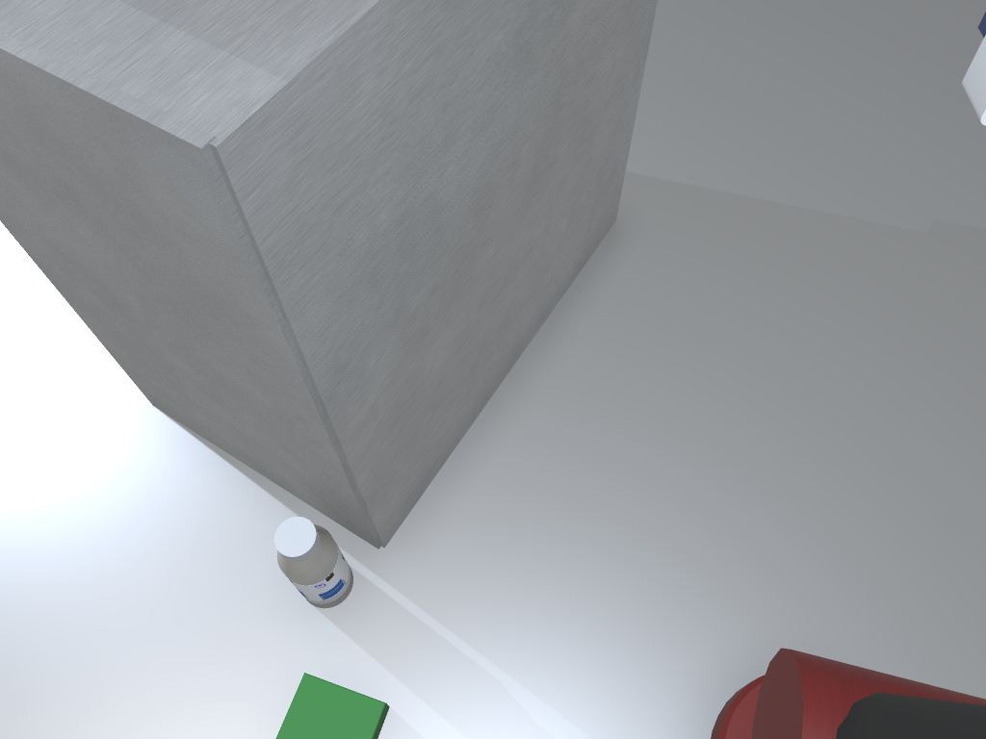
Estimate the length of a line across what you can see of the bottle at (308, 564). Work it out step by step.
True span ~ 4.1 cm
Opposite edges: (290, 579), (335, 543)
Apparent span = sqrt((335 - 290)**2 + (579 - 543)**2) = 58 px
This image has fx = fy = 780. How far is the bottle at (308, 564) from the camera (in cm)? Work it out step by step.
Distance = focal length * true span / apparent span = 780 * 4.1 / 58 = 55.1 cm
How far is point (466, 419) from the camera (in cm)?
71.1
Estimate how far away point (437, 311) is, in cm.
53.0
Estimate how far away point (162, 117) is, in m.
0.284
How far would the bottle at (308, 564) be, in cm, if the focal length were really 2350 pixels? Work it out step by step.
Distance = focal length * true span / apparent span = 2350 * 4.1 / 58 = 166.1 cm
